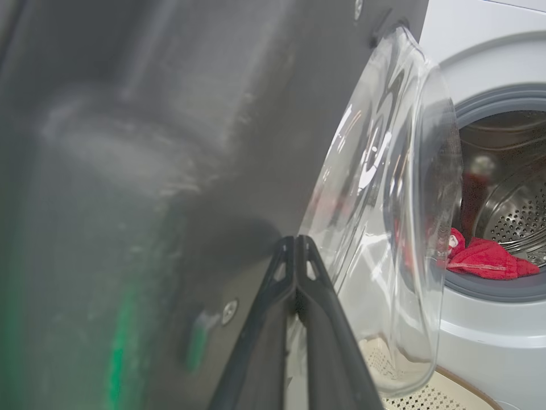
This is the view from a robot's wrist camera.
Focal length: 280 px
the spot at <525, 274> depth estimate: 43 cm
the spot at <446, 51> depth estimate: 38 cm
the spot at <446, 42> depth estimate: 37 cm
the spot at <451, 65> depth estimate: 38 cm
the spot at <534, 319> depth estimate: 40 cm
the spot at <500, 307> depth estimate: 43 cm
